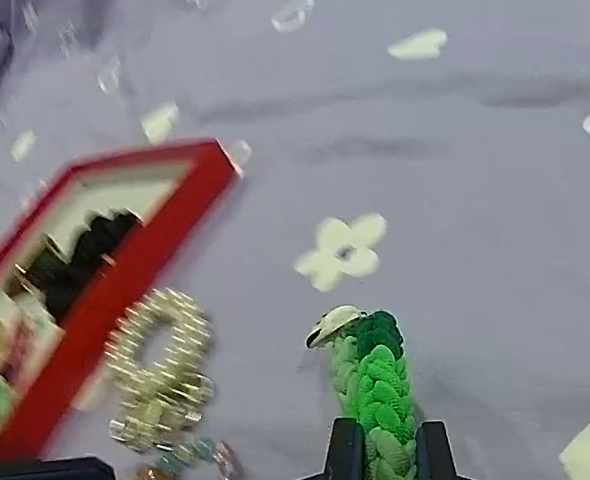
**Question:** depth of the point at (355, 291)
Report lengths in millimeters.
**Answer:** ~220 millimeters

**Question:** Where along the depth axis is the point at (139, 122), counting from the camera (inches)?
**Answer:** ~19 inches

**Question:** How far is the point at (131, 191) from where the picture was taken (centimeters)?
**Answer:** ~40 centimeters

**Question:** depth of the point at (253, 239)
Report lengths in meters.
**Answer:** ~0.28 meters

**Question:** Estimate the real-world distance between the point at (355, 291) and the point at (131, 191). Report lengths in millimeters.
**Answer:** ~239 millimeters

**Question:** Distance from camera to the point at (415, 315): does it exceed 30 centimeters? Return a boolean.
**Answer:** False

